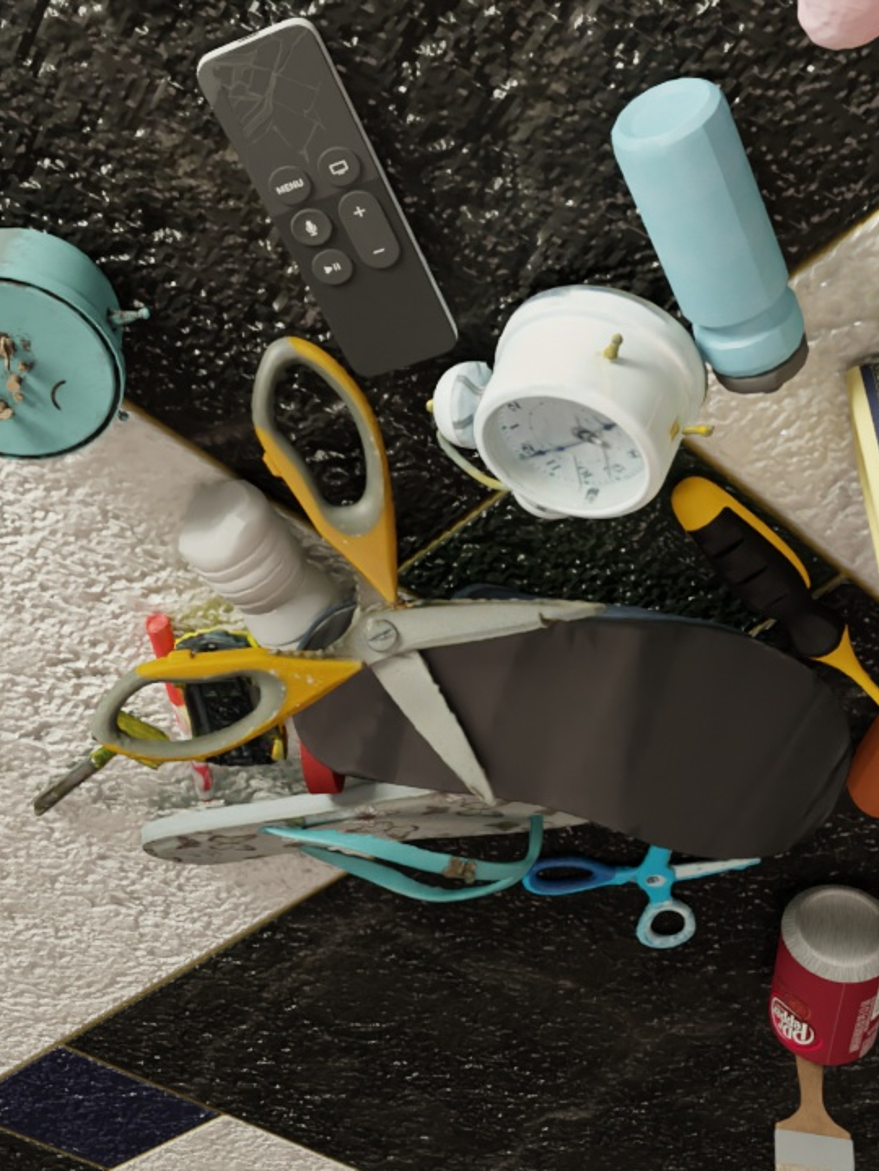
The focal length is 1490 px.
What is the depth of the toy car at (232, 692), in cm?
74.3
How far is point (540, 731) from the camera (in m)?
0.660
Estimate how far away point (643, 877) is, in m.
0.852
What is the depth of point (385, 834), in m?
0.759
